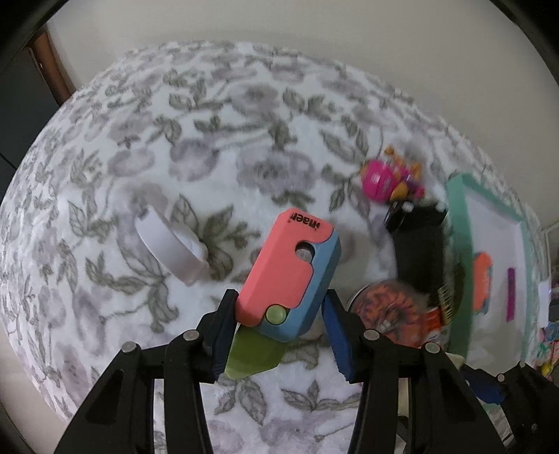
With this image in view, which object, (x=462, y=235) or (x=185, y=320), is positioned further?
(x=462, y=235)

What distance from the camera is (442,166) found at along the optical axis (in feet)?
0.705

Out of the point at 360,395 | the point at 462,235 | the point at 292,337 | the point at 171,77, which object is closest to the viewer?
the point at 292,337

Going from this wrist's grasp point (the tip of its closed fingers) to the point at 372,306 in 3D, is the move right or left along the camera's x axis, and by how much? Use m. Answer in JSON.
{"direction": "right", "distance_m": 0.068}

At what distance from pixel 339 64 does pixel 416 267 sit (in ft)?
1.138

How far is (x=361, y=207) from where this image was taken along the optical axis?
18.4 cm

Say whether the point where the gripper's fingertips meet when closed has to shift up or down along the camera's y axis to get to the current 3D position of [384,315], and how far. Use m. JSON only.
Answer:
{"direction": "down", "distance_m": 0.020}

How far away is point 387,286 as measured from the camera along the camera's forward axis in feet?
0.479

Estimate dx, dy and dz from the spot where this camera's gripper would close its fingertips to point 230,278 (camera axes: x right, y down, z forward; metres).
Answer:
(-0.036, -0.006, 0.026)

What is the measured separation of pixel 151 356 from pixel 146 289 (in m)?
0.099

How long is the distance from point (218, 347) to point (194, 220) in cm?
11.9

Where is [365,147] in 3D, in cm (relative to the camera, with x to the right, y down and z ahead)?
(9.6, -10.2, 20.7)

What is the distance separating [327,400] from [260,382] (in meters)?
0.056

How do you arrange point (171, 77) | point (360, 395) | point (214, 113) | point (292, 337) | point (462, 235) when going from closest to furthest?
point (292, 337), point (360, 395), point (462, 235), point (214, 113), point (171, 77)

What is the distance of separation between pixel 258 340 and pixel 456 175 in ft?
0.882

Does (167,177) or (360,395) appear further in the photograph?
(167,177)

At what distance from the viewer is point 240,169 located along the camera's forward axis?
18.5 cm

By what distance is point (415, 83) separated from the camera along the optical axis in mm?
249

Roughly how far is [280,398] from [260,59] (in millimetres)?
431

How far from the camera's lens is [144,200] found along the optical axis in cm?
16.8

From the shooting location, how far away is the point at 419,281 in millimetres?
138

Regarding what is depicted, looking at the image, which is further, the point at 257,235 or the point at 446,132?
the point at 446,132

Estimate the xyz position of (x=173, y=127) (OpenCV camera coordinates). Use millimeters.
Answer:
(-119, -127, 198)

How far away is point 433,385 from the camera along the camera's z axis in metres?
0.043

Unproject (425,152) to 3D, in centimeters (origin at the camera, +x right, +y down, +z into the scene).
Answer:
(19.3, -11.6, 21.6)

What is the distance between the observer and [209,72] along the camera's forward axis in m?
0.238

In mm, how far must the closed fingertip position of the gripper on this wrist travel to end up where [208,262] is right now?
58
